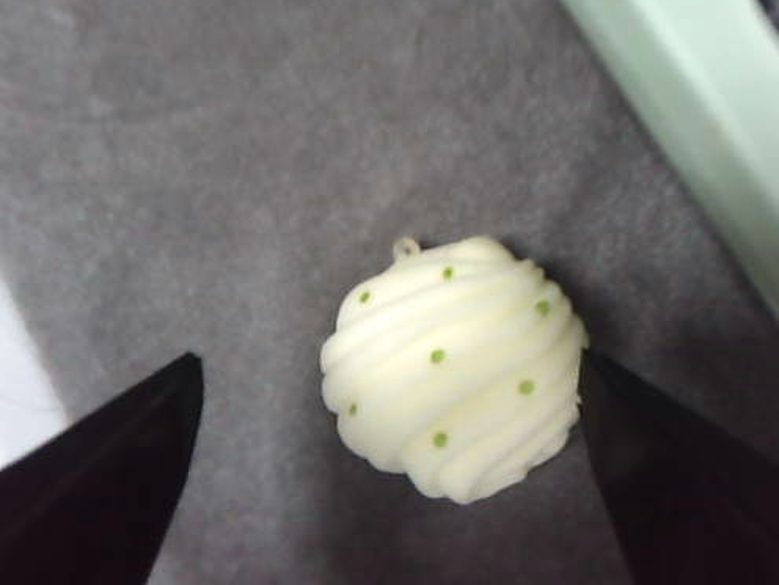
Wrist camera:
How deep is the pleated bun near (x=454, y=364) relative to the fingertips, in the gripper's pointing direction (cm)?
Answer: about 1.4 centimeters
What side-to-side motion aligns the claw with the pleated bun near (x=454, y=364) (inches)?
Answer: right: 0.5 inches
